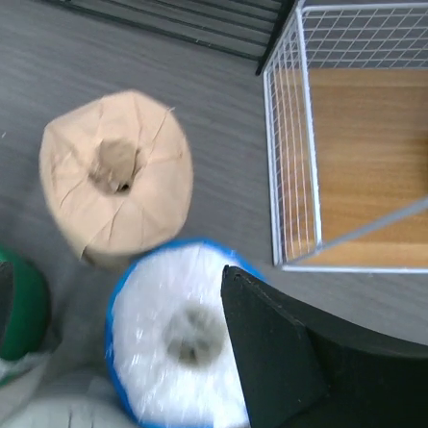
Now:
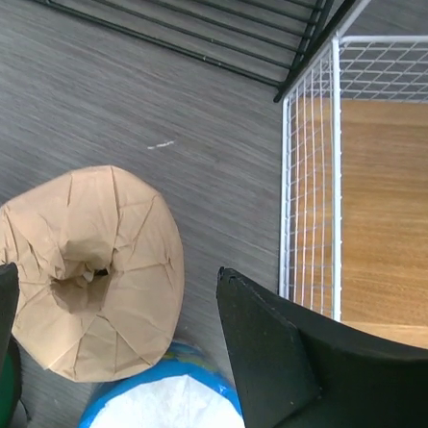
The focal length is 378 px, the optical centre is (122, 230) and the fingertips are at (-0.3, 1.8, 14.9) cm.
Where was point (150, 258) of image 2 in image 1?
[165, 153]
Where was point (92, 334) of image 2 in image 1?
[122, 213]
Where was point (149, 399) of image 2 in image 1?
[170, 268]
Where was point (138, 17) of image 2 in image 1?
[141, 13]
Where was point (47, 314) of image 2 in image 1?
[86, 199]
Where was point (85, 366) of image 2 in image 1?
[117, 240]
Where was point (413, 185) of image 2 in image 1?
[374, 131]
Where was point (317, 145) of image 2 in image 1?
[293, 105]
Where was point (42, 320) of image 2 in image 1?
[82, 204]
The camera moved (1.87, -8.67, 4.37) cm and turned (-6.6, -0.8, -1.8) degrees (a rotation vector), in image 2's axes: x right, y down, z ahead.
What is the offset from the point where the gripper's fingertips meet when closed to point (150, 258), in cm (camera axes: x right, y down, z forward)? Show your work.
Same point in image 1: (165, 153)
Lens distortion: small
With the camera's turn undone = (165, 153) rotated by (6.6, 0.8, 1.8) degrees = (175, 108)
Shift in y = 108 - 258 = -150 px
Pixels from centre = 108 - 230 = -122 px
Depth = (focal length * move down - pixels from centre * move ahead) / shift = (378 * (-8.67) - (-122) * 4.37) / (-150) = (-3277.26 - (-533.14)) / (-150) = -2744.12 / (-150) = 18.3 cm
Right of the camera = (x - centre x) * depth / focal length = (150 - 122) * 18.3 / 378 = 1.4 cm
Down from the camera = (y - centre y) * depth / focal length = (258 - 230) * 18.3 / 378 = 1.4 cm
From the fingertips = (right, down, depth) - fingertips = (1.4, 1.4, 18.3) - (-0.3, 1.8, 14.9) = (1.7, -0.4, 3.4) cm
Between the fingers? no
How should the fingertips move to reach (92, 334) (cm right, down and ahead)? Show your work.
Same point in image 1: (122, 213)
Lens distortion: small
With the camera's turn undone = (122, 213) rotated by (6.6, 0.8, 1.8) degrees = (129, 169)
Shift in y = 169 - 334 = -165 px
Pixels from centre = 169 - 230 = -61 px
Depth = (focal length * move down - pixels from centre * move ahead) / shift = (378 * (-8.67) - (-61) * 4.37) / (-165) = (-3277.26 - (-266.57)) / (-165) = -3010.69 / (-165) = 18.2 cm
Right of the camera = (x - centre x) * depth / focal length = (92 - 122) * 18.2 / 378 = -1.4 cm
Down from the camera = (y - centre y) * depth / focal length = (334 - 230) * 18.2 / 378 = 5.0 cm
From the fingertips = (right, down, depth) - fingertips = (-1.4, 5.0, 18.2) - (-0.3, 1.8, 14.9) = (-1.1, 3.2, 3.3) cm
Between the fingers? no
